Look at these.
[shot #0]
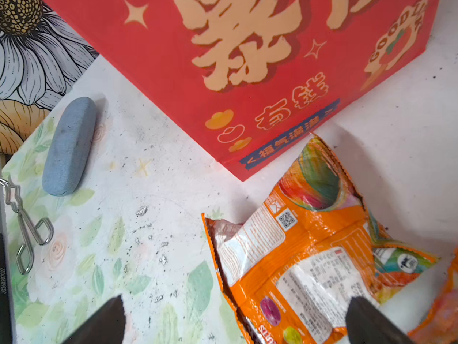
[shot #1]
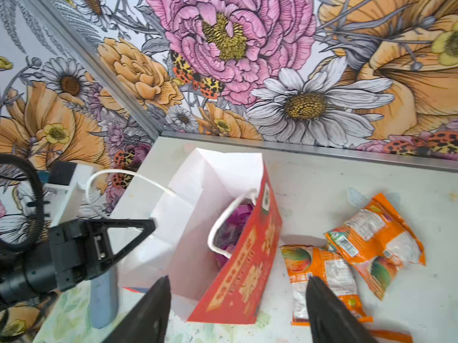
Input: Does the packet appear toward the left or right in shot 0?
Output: Right.
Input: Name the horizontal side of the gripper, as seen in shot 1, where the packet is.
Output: Right.
